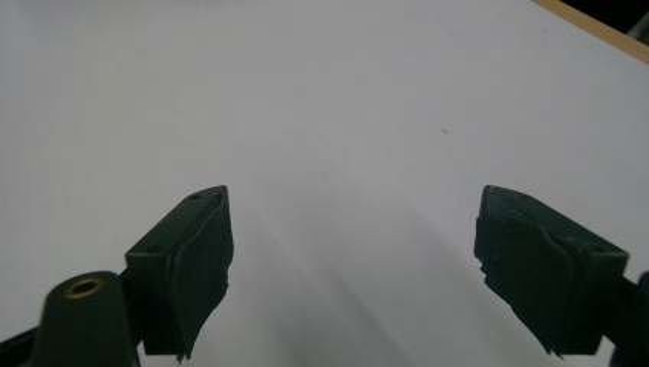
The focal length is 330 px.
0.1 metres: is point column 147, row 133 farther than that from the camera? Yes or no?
Yes
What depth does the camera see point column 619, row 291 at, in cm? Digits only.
6.2
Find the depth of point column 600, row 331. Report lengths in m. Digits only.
0.065
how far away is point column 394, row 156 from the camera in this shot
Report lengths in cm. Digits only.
18.7
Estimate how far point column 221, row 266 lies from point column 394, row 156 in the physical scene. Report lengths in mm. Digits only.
128
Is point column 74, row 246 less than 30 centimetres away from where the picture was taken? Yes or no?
Yes
